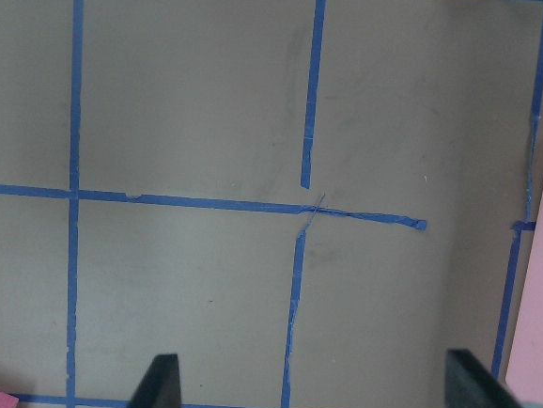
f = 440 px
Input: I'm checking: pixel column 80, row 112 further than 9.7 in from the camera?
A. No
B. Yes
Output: B. Yes
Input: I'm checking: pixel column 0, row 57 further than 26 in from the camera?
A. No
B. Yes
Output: A. No
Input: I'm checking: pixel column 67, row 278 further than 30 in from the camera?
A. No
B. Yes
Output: A. No
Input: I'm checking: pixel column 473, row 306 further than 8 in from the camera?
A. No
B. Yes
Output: B. Yes
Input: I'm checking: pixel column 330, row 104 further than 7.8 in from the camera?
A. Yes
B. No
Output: A. Yes
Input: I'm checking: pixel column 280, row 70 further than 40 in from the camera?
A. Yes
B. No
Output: B. No
